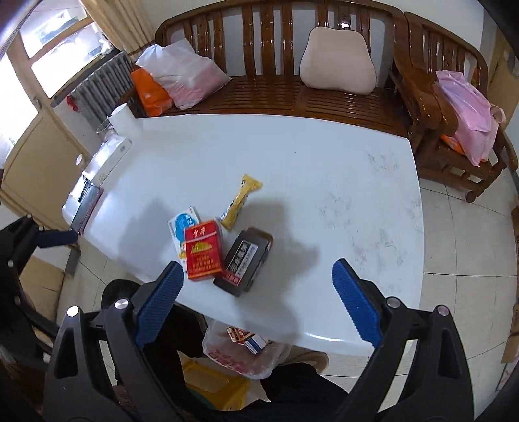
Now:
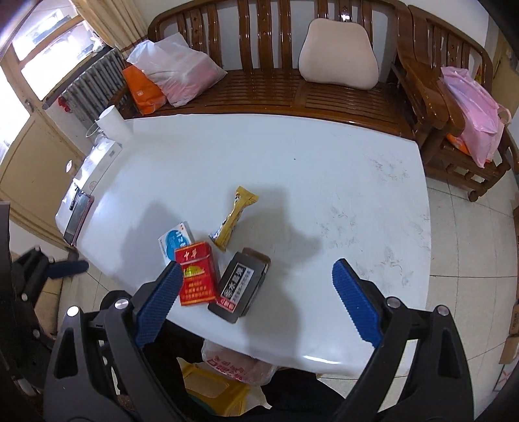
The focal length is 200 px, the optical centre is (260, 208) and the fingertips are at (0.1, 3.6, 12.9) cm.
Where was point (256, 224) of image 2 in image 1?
[260, 208]
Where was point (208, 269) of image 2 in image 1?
[215, 245]
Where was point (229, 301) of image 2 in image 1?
[234, 275]
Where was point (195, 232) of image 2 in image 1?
[202, 215]
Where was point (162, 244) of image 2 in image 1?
[171, 227]
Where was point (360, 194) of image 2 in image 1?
[355, 183]
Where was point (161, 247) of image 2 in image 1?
[170, 229]
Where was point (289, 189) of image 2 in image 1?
[290, 177]
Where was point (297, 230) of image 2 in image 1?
[297, 213]
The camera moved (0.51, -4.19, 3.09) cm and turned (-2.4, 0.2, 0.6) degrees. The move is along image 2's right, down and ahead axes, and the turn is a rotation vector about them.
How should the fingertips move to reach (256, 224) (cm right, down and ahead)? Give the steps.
Same point in image 1: (260, 208)
Lens distortion: small
With the camera's turn undone = (260, 208) rotated by (2.4, -0.2, -0.6) degrees = (259, 200)
Disparity in y = 200 − 224 = -24 px
Pixels from centre = 200 − 208 = -8 px
Depth = (focal length × move down − pixels from centre × move ahead) ÷ disparity = (200 × (-4.19) − (-8) × 3.09) ÷ (-24) = (-838 − (-24.72)) ÷ (-24) = -813.28 ÷ (-24) = 33.9 cm
Right of the camera = (x − centre x) × depth ÷ focal length = (256 − 260) × 33.9 ÷ 200 = -0.7 cm
Down from the camera = (y − centre y) × depth ÷ focal length = (224 − 208) × 33.9 ÷ 200 = 2.7 cm
From the fingertips = (right, down, depth) − fingertips = (-0.7, 2.7, 33.9) − (0.1, 3.6, 12.9) = (-0.8, -0.9, 21.0) cm
Between the fingers? no
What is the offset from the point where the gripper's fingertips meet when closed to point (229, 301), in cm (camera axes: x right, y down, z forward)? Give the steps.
Same point in image 1: (234, 275)
Lens distortion: too large to triangulate
Depth ≈ 25.7 cm
Right of the camera ≈ -4.3 cm
Down from the camera ≈ 13.0 cm
From the fingertips = (right, down, depth) − fingertips = (-4.3, 13.0, 25.7) − (0.1, 3.6, 12.9) = (-4.4, 9.4, 12.8) cm
Between the fingers? no
